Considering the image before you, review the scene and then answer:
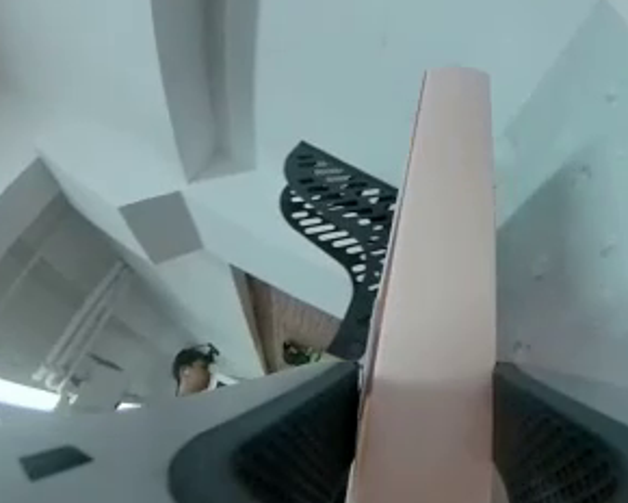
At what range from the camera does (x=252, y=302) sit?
2.445m

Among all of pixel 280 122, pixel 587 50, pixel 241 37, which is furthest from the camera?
pixel 280 122

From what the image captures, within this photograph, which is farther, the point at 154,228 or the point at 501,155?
the point at 154,228

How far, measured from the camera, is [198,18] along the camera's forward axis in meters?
0.680

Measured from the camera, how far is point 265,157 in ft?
3.344

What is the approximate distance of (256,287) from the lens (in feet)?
7.169

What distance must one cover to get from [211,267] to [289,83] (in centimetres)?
126.3

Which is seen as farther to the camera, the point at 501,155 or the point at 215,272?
the point at 215,272

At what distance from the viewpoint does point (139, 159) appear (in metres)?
1.077

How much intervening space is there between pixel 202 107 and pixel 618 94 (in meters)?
0.978

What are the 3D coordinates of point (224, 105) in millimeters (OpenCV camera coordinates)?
(-277, -409, 922)

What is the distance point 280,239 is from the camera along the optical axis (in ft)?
3.303

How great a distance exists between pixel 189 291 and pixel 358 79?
2335 mm

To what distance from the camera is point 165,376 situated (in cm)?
605.9

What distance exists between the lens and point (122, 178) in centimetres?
104.6

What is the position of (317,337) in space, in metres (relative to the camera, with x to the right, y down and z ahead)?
(0.010, 0.640, 2.516)

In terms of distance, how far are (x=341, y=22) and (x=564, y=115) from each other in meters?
0.467

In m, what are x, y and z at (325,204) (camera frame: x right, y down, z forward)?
(0.015, -0.066, 0.469)

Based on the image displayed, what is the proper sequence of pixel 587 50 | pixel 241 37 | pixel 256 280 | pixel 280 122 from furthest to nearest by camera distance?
pixel 256 280
pixel 280 122
pixel 241 37
pixel 587 50

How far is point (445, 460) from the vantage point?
9.8 centimetres

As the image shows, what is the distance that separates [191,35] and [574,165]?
2.753 ft

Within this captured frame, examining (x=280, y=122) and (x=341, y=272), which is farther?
(x=341, y=272)

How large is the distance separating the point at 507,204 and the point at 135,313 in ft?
15.828
